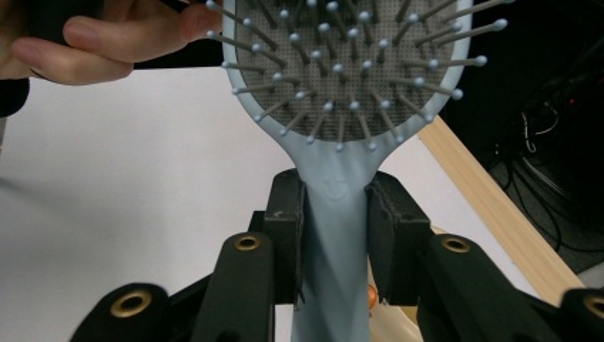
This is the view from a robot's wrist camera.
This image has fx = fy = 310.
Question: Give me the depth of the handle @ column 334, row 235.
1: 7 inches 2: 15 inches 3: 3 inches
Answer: 3

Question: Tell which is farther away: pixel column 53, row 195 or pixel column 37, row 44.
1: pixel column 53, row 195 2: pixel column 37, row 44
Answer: 1

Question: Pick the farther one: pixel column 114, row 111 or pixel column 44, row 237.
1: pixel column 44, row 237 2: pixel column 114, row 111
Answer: 2

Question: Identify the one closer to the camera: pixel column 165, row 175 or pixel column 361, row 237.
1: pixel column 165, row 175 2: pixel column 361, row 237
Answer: 2

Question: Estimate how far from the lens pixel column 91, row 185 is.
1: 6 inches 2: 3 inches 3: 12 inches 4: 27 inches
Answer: 3

